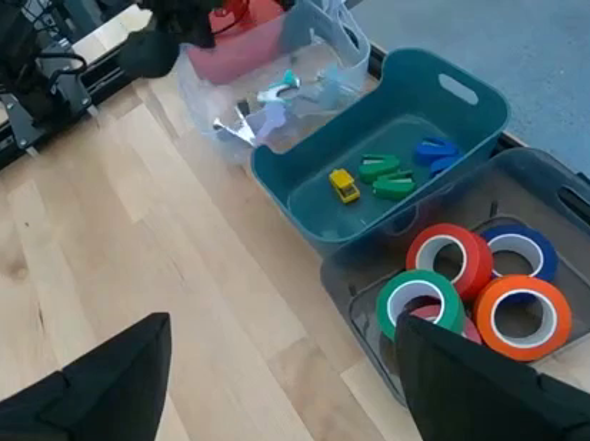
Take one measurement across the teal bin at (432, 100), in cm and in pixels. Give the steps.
Actual span ≈ 21.2 cm
Opposite edges: (287, 215), (476, 79)
Span in the image = √((476 - 287)² + (215 - 79)²) = 233 px
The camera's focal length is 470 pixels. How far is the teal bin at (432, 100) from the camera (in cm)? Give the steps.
Distance = focal length · actual span / span in the image = 470 · 21.2 / 233 = 42.8 cm
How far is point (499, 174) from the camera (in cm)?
40.9
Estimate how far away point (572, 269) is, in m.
0.373
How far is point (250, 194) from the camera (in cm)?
52.3
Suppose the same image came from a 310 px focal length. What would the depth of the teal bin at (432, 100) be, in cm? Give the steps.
Distance = focal length · actual span / span in the image = 310 · 21.2 / 233 = 28.2 cm
